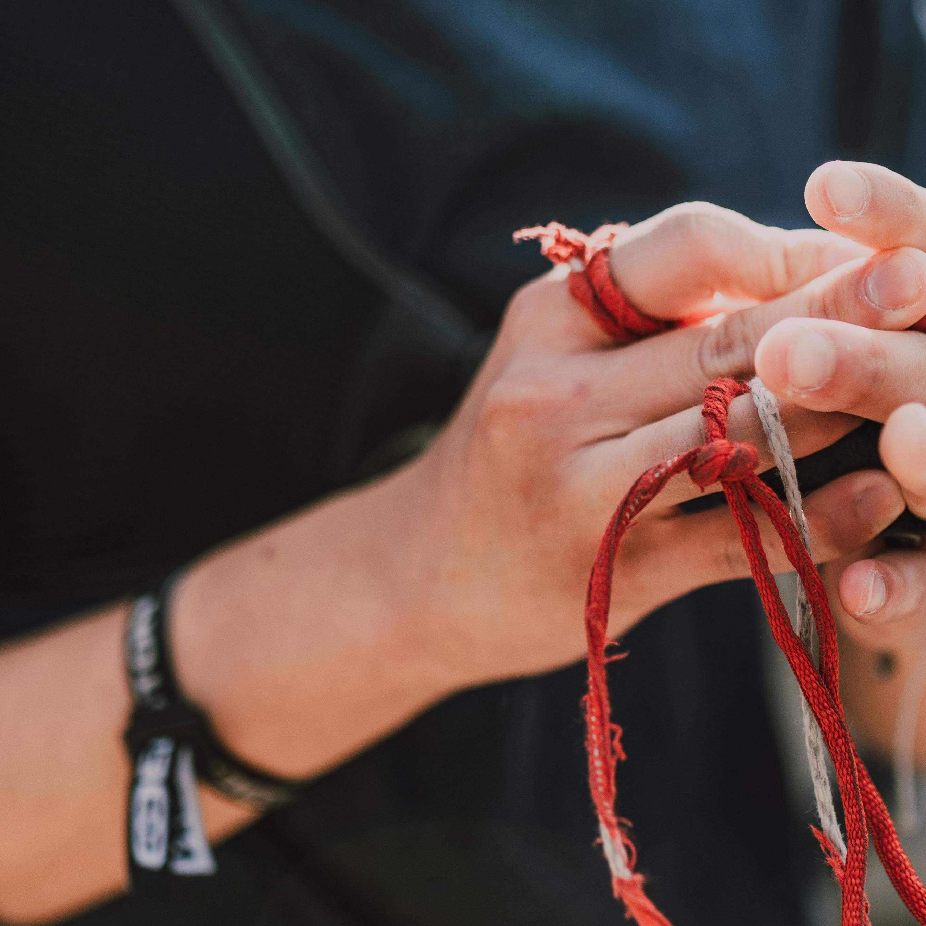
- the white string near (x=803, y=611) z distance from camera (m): 0.228
